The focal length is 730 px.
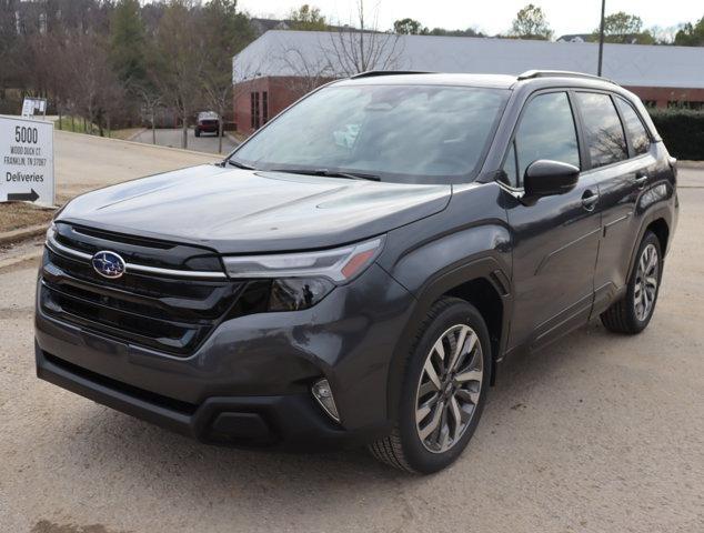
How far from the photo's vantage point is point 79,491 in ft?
10.3

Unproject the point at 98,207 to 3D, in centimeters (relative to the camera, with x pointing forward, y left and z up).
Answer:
(328, 113, 27)

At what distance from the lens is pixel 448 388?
3332 mm

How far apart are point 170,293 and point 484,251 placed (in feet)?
4.63

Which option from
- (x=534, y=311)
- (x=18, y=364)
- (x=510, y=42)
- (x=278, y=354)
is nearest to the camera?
(x=278, y=354)

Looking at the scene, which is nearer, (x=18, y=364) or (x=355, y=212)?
(x=355, y=212)

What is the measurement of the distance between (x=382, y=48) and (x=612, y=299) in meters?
21.8

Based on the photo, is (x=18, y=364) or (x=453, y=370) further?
(x=18, y=364)

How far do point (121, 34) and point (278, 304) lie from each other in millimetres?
76577

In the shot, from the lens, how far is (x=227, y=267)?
106 inches

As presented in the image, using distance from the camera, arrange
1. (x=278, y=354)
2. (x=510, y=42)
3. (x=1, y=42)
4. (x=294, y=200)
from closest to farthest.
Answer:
(x=278, y=354) → (x=294, y=200) → (x=510, y=42) → (x=1, y=42)

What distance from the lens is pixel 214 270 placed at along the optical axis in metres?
2.70

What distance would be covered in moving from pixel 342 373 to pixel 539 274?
151 cm

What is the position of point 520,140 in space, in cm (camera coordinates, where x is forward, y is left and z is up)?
(387, -89, 67)

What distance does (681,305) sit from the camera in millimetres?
6352

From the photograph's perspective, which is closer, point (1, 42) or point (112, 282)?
point (112, 282)

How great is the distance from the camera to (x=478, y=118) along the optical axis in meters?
3.88

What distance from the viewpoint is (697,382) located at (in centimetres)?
460

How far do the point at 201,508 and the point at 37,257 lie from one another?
5172 millimetres

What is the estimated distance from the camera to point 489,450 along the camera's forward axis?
3615 millimetres

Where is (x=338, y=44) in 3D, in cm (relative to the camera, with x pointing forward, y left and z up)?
(3161, 60, 954)

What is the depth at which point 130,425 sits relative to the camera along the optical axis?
12.3 ft

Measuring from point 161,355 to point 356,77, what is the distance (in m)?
2.72
